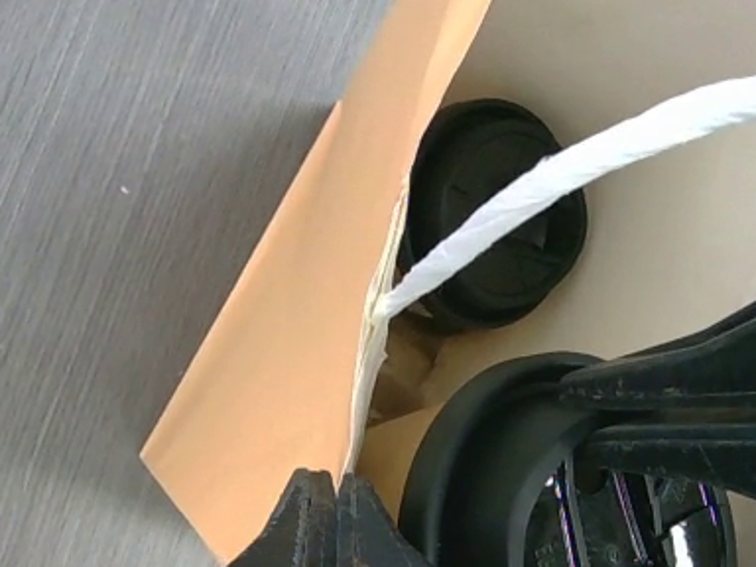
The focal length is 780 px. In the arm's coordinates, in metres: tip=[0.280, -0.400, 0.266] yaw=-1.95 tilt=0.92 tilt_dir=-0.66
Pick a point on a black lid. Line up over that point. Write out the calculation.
Black lid: pixel (481, 144)
Where the gripper would land: (169, 426)
Error right in the image ≈ 0.099 m
Error up in the image ≈ 0.110 m
Image right, in the arm's axes = (cos(yaw), sin(yaw)) = (cos(-1.95), sin(-1.95)) = (-0.370, -0.929)
Image up, in the arm's axes = (-sin(yaw), cos(yaw)) = (0.929, -0.370)
Move = error right × image right + error up × image up = 0.099 × (-0.370, -0.929) + 0.110 × (0.929, -0.370) = (0.066, -0.133) m
Target = tip + move = (0.280, -0.400) + (0.066, -0.133) = (0.346, -0.533) m
Distance to move = √(0.066² + (-0.133)²) = 0.148 m
Lined up to begin with (within 0.02 m)? 0.148 ≥ 0.02, so no
